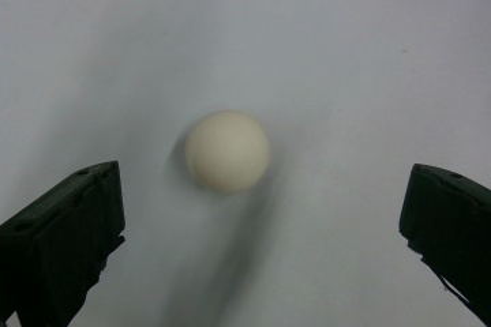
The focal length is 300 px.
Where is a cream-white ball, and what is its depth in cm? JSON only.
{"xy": [228, 151], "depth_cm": 12.4}
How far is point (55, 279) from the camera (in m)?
0.064
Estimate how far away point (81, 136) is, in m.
0.159
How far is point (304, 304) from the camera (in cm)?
15.5
